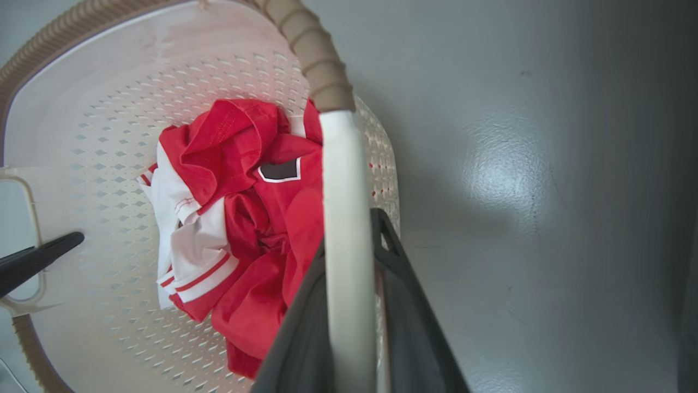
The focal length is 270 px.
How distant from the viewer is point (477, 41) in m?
0.169

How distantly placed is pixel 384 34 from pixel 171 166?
0.637 ft

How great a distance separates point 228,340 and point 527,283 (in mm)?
204

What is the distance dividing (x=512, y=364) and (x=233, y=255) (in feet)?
0.690

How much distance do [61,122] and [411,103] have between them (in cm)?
25.2

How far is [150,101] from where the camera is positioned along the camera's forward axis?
19.4 cm

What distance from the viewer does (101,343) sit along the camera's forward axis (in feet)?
0.694

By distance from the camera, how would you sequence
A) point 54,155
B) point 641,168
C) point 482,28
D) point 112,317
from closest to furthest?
point 641,168 → point 482,28 → point 54,155 → point 112,317

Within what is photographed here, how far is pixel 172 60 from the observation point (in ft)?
0.510

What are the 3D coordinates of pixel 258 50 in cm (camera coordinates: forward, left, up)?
(14.3, 5.0, 7.9)

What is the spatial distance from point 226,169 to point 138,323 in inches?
6.50

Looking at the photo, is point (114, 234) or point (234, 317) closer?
point (234, 317)

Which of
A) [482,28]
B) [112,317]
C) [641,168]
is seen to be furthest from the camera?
[112,317]

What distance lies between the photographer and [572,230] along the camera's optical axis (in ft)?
0.515

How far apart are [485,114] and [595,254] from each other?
106 millimetres

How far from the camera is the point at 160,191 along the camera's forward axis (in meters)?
0.219

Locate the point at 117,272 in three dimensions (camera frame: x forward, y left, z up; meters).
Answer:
(0.237, 0.214, -0.071)

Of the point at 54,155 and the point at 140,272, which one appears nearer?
the point at 54,155

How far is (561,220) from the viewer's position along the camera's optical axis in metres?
0.159

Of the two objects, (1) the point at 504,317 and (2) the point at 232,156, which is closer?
(1) the point at 504,317

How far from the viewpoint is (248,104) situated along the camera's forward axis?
0.183 metres

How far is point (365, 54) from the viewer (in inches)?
7.90

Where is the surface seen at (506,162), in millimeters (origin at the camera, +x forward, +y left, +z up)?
(168, -99, 21)
